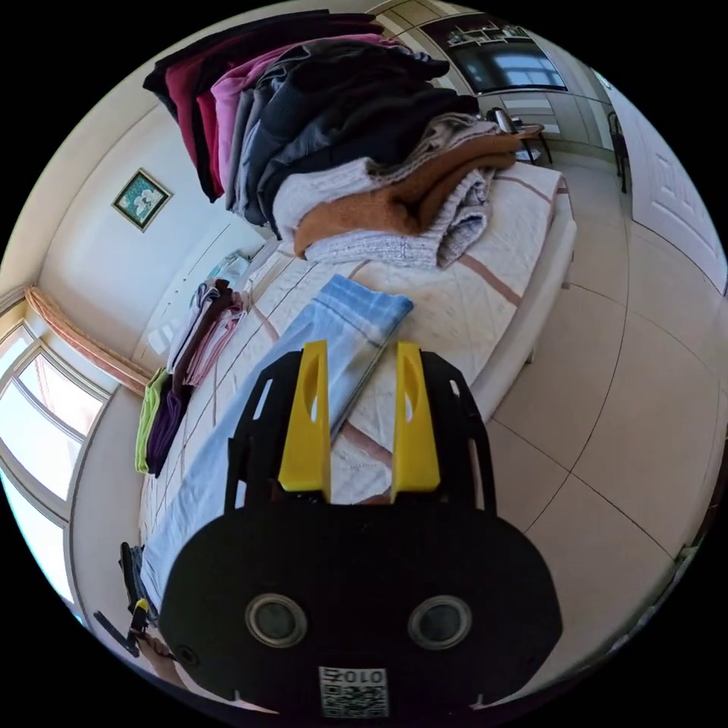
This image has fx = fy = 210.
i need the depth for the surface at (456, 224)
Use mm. 137 millimetres
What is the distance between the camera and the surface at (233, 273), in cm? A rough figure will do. 133 centimetres
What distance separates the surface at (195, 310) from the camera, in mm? 389 millimetres
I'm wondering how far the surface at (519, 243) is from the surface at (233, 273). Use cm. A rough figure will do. 176 centimetres
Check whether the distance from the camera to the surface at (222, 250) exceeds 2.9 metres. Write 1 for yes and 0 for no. 0
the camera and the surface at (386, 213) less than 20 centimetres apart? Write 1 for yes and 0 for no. 1
